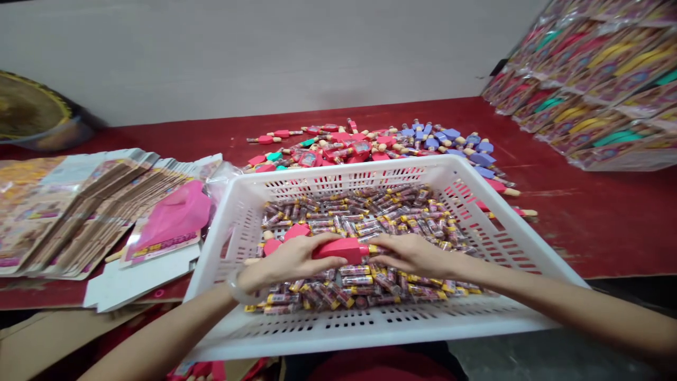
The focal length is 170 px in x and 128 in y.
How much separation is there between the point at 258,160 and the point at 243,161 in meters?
0.073

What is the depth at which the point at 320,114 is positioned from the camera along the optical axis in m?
1.038

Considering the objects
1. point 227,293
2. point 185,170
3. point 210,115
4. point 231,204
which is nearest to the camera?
point 227,293

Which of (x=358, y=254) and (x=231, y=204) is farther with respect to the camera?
(x=231, y=204)

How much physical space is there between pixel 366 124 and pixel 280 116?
53.9cm

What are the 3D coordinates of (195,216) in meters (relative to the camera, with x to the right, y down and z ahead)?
(-0.431, 0.104, 0.520)

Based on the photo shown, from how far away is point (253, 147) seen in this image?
0.807 m

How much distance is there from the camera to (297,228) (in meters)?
0.477

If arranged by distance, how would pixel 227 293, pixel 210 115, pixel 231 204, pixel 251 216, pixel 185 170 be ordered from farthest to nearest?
pixel 210 115, pixel 185 170, pixel 251 216, pixel 231 204, pixel 227 293

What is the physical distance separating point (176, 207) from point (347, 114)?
1005 millimetres

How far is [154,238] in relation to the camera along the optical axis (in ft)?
1.639

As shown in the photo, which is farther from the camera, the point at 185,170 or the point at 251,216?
the point at 185,170

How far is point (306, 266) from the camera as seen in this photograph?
22.5 centimetres

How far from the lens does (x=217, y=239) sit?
336 millimetres

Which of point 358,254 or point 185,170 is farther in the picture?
point 185,170

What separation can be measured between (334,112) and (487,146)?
0.835m

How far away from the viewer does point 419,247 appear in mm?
242

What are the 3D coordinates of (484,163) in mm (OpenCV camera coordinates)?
(555, -135, 613)

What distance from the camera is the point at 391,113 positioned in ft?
3.247

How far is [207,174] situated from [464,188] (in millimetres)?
889

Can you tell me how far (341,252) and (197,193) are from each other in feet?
1.719

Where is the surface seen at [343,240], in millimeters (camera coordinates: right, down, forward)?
(15, 102, 261)

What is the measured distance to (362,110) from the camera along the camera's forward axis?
1.043m
